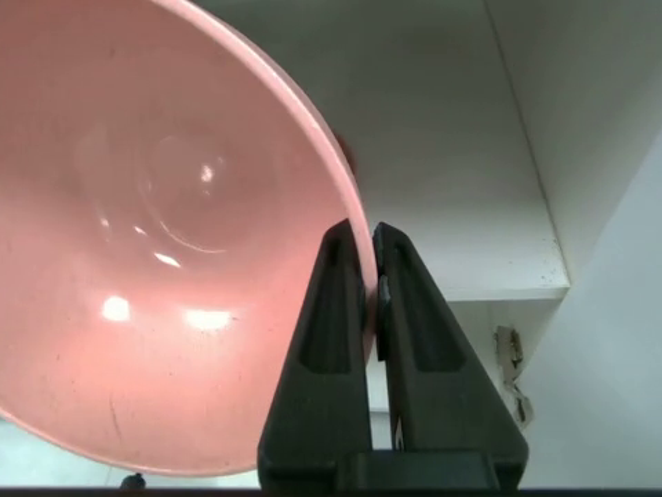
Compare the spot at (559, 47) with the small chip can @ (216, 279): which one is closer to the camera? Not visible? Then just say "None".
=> None
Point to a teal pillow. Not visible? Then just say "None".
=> None
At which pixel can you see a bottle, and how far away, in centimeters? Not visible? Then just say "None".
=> None
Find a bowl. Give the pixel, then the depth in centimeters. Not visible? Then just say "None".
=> (102, 235), 16.8 cm
